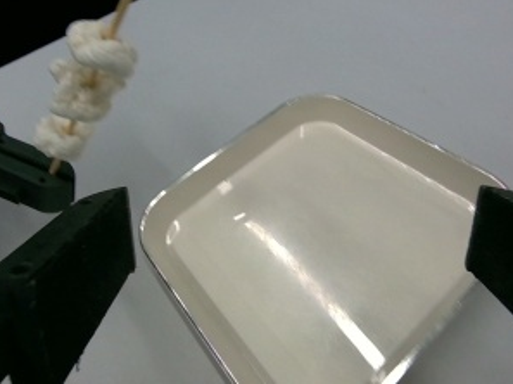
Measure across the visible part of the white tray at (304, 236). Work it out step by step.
True size ≈ 15.3 cm
Edge pixels: (203, 338), (458, 158)
Size in the image = √((458 - 203)² + (338 - 158)²) = 312 px
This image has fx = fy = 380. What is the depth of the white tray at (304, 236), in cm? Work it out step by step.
Depth = focal length × true size / size in the image = 380 × 15.3 / 312 = 18.6 cm
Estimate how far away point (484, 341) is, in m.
0.152
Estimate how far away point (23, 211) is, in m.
0.261
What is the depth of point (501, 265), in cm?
8.4
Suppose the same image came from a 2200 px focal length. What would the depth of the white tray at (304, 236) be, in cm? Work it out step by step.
Depth = focal length × true size / size in the image = 2200 × 15.3 / 312 = 107.9 cm
